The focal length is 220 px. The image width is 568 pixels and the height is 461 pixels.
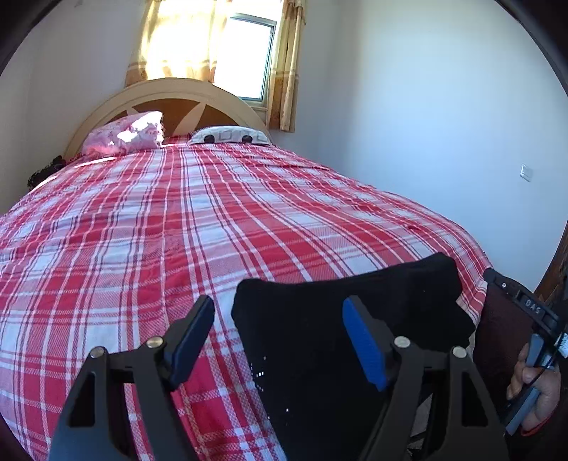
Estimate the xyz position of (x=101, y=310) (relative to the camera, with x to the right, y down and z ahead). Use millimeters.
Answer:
(-198, 77, 177)

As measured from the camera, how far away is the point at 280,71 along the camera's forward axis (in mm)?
1457

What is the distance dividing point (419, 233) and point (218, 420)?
0.45m

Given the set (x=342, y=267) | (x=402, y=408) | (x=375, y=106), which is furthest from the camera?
(x=375, y=106)

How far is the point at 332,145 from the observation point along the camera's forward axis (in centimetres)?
195.9

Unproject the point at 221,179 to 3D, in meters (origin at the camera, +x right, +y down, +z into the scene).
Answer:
(-0.165, -0.186, 0.609)

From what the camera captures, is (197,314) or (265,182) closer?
(197,314)

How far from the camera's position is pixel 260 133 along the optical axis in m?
1.42

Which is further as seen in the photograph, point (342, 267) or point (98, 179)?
point (98, 179)

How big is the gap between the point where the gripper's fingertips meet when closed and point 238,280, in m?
0.11

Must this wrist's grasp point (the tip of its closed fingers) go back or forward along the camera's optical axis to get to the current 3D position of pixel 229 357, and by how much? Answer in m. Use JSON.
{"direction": "forward", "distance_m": 0.037}

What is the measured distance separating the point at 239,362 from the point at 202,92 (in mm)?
1811

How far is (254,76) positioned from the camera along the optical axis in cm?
152.2

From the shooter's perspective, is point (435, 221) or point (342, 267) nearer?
point (342, 267)

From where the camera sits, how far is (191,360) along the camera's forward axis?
77 mm

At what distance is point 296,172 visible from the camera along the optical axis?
2.709 ft

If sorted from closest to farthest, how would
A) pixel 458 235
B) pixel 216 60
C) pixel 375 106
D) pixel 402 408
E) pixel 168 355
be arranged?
1. pixel 402 408
2. pixel 168 355
3. pixel 458 235
4. pixel 216 60
5. pixel 375 106

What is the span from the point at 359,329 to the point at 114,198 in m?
0.55

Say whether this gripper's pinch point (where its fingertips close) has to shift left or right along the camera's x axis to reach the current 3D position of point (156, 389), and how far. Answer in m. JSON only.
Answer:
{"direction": "left", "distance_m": 0.037}

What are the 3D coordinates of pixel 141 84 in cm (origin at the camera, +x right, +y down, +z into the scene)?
(-101.7, -118.2, 106.4)

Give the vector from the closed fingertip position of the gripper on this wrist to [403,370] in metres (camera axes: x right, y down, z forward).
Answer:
(0.043, 0.009, -0.075)

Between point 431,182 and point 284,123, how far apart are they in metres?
1.28

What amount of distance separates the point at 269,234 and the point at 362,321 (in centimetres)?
24.3

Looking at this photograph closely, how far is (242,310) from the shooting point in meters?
0.19

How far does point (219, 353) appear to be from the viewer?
0.554ft

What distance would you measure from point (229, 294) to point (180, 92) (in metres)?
1.73

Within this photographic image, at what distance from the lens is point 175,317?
0.20 m
